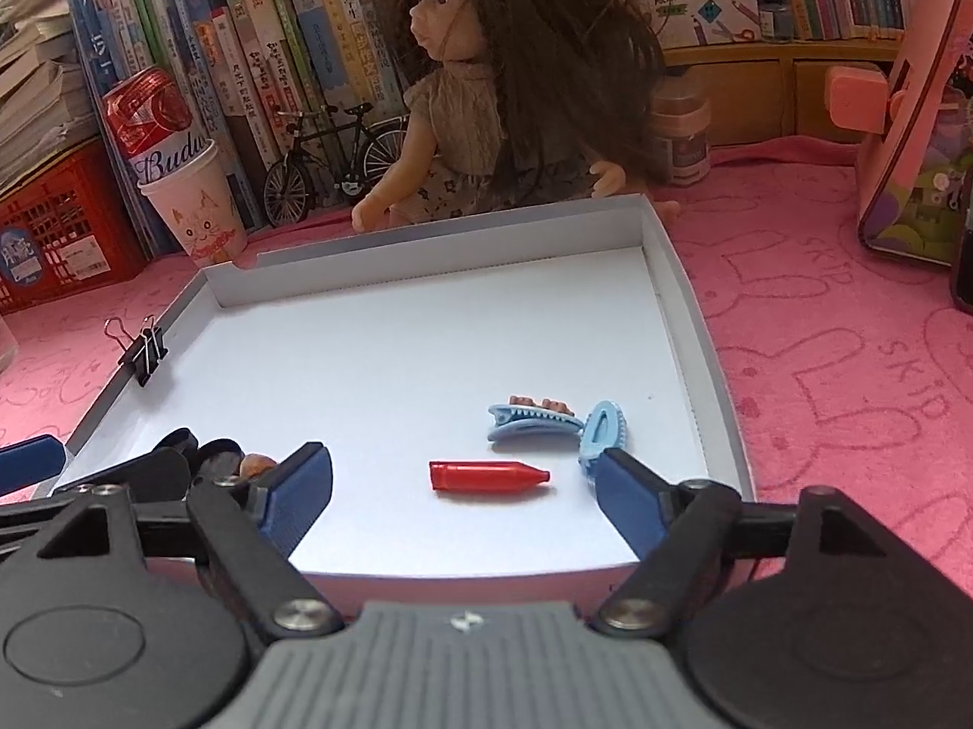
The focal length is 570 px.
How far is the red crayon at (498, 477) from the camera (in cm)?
21.6
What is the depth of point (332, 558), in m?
0.195
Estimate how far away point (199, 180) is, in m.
0.415
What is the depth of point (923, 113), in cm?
20.4
